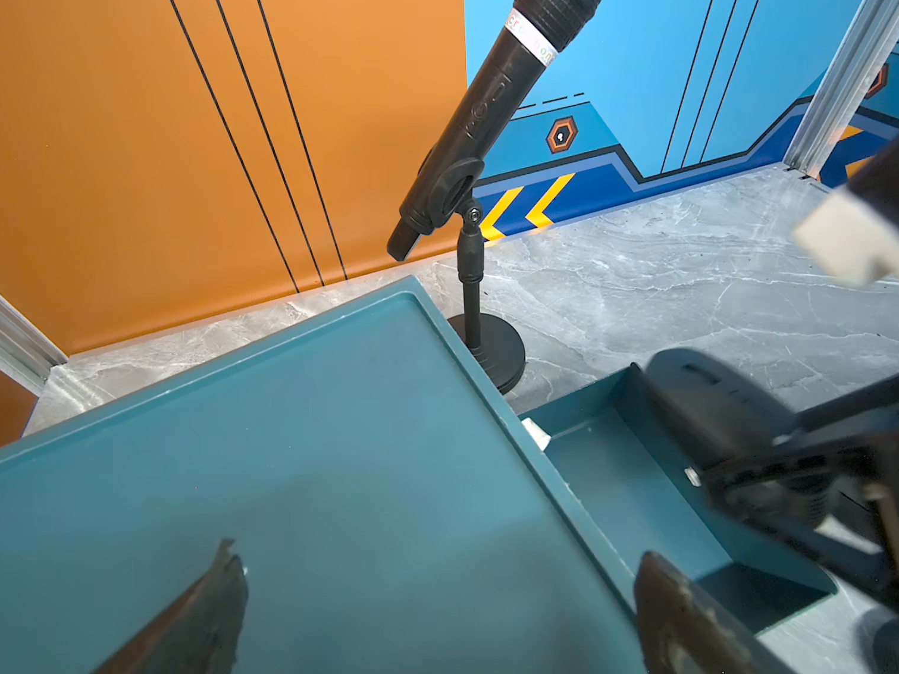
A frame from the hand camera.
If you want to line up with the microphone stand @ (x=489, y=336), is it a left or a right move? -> right
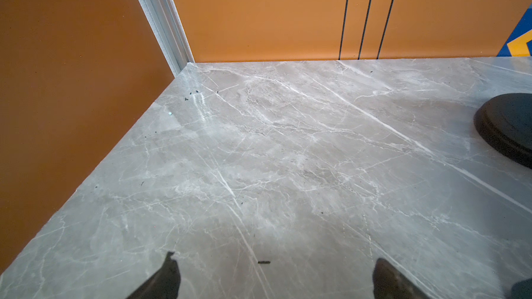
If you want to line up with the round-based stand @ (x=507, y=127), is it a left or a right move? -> right
